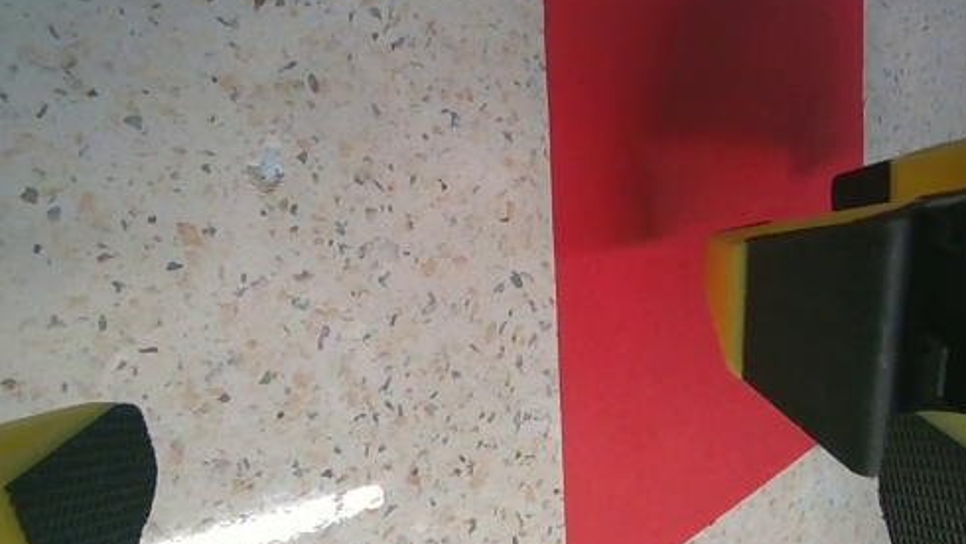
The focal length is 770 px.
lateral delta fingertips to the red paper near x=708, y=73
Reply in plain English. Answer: Seen from the wrist camera, the red paper is offset from the fingertips by 6.1 centimeters to the right.
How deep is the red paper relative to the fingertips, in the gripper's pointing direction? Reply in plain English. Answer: Along the gripper's pointing direction, the red paper lies ahead of the fingertips by 16.7 centimeters.
